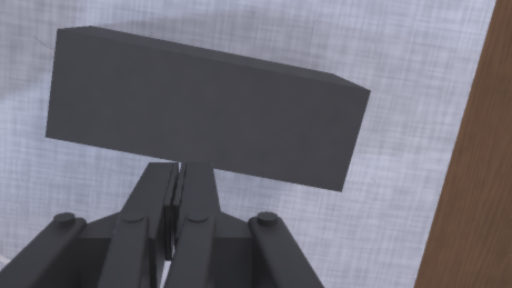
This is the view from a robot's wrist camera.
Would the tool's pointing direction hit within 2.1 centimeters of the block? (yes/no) Yes.
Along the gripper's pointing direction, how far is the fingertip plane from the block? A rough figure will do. 9 centimeters.
